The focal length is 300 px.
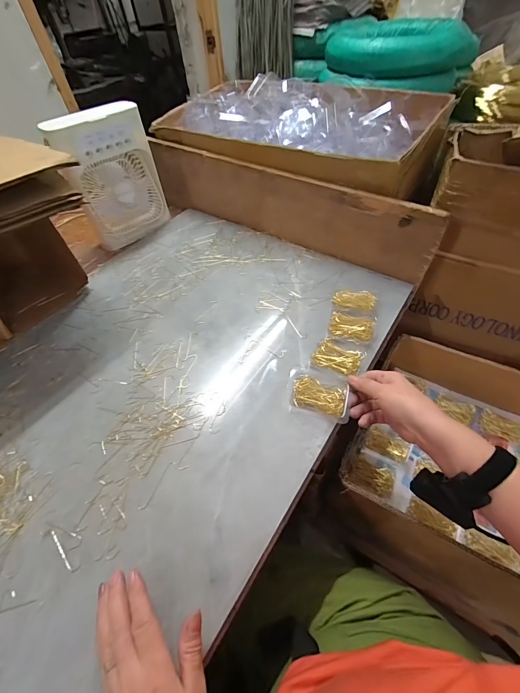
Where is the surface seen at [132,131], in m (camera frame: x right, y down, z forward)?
(-0.270, -0.455, 0.639)

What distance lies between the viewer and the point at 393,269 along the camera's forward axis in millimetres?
612

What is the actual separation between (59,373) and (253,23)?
1.504 metres

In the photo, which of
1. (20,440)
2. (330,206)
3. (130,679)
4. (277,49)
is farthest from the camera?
(277,49)

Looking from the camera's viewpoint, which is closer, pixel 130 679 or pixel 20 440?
pixel 130 679

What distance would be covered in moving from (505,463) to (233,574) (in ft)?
1.019

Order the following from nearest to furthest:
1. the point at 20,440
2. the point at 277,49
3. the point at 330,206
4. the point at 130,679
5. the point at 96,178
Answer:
the point at 130,679, the point at 20,440, the point at 330,206, the point at 96,178, the point at 277,49

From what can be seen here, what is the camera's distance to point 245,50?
4.059ft

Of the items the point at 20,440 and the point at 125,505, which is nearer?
the point at 125,505

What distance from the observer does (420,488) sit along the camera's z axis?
384 mm

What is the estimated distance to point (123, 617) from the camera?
27.5 centimetres

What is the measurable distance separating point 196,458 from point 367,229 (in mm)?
503

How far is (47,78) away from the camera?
80.0 centimetres

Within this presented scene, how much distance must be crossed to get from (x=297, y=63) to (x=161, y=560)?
5.596ft

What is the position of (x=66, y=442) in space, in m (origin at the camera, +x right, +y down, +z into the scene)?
(-0.278, 0.137, 0.434)

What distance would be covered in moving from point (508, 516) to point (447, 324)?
1.497ft

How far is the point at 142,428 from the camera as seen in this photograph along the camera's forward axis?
0.433 metres

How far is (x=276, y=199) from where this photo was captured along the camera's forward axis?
64.5cm

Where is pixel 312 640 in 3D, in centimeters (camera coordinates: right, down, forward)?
(6.4, 36.4, 37.4)

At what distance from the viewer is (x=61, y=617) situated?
12.26 inches

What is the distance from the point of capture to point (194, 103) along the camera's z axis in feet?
2.432

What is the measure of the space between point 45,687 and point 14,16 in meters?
1.226

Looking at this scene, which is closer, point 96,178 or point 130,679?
point 130,679
